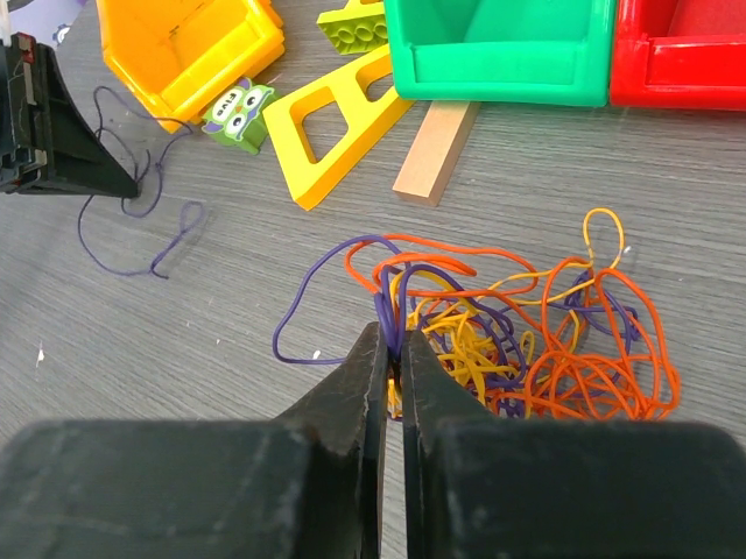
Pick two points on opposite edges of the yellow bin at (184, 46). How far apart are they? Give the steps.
Actual size ≈ 12.3 cm
Edge pixels: (105, 61), (273, 61)
Size in the image = 273 - 105 = 168 px
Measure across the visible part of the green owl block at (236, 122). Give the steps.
Actual size ≈ 5.1 cm
Edge pixels: (227, 145), (252, 82)
Size in the image = √((252 - 227)² + (145 - 82)²) = 68 px
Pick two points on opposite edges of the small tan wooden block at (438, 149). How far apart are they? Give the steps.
Actual size ≈ 2.8 cm
Edge pixels: (415, 139), (457, 158)
Size in the image = √((457 - 415)² + (158 - 139)²) = 46 px
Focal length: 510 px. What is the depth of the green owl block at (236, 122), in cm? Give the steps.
Distance = focal length · actual size / size in the image = 510 · 5.1 / 68 = 38.2 cm
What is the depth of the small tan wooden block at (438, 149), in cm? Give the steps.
Distance = focal length · actual size / size in the image = 510 · 2.8 / 46 = 31.0 cm
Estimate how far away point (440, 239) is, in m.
0.28
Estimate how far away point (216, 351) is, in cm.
32.5
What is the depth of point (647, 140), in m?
0.25
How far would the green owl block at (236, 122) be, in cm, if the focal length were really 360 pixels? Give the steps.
Distance = focal length · actual size / size in the image = 360 · 5.1 / 68 = 27.0 cm
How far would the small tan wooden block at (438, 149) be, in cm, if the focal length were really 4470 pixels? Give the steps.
Distance = focal length · actual size / size in the image = 4470 · 2.8 / 46 = 272.1 cm
